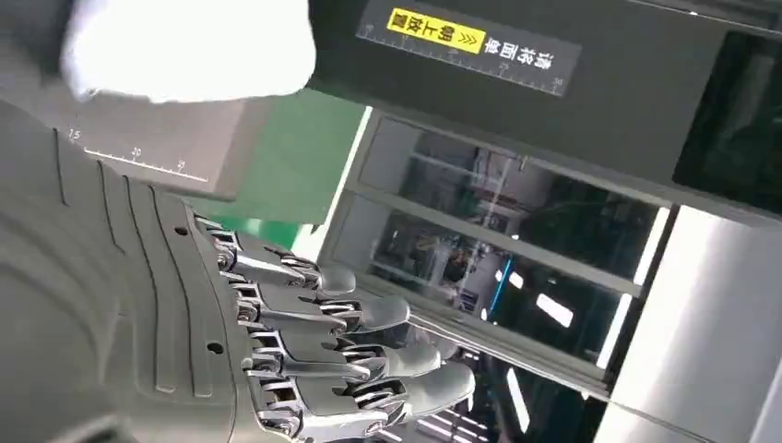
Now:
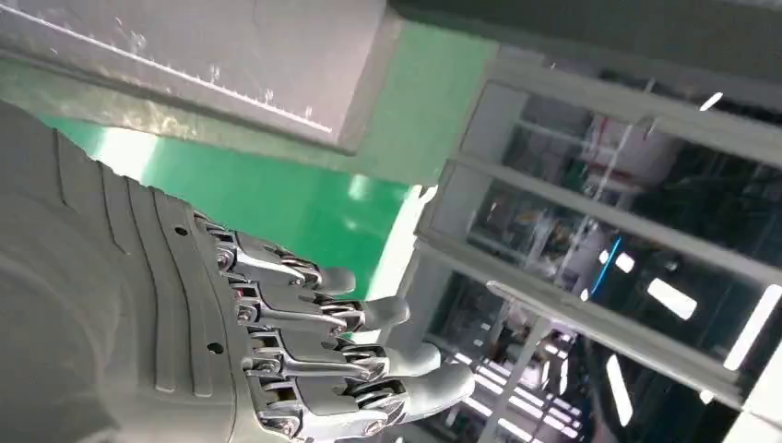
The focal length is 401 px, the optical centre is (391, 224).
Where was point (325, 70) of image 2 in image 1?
[197, 126]
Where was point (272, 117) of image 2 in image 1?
[144, 171]
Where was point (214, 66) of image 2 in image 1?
[71, 130]
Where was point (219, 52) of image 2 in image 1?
[77, 116]
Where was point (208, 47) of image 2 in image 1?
[64, 112]
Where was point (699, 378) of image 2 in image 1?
[577, 380]
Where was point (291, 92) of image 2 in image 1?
[161, 148]
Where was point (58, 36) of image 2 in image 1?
out of view
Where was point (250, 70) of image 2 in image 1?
[113, 131]
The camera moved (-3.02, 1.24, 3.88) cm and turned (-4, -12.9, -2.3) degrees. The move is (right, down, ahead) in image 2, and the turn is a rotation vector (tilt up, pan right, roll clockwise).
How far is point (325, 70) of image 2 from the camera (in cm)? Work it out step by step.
Match in image 1: (197, 126)
Lens distortion: small
With the camera's turn undone = (197, 126) rotated by (4, 12.9, 2.3) degrees = (301, 99)
Disparity in y = 99 - 70 = 29 px
Pixels from centre = 99 - 224 = -125 px
Depth = (focal length * move down - pixels from centre * move ahead) / disparity = (401 * 1.24 - (-125) * 3.88) / 29 = (497.24 - (-485)) / 29 = 982.24 / 29 = 33.9 cm
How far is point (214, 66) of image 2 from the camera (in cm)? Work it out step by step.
Match in image 1: (71, 130)
Lens distortion: small
With the camera's turn undone = (71, 130) rotated by (4, 12.9, 2.3) degrees = (198, 105)
Disparity in y = 105 - 66 = 39 px
Pixels from centre = 105 - 224 = -119 px
Depth = (focal length * move down - pixels from centre * move ahead) / disparity = (401 * 1.24 - (-119) * 3.88) / 39 = (497.24 - (-461.72)) / 39 = 958.96 / 39 = 24.6 cm
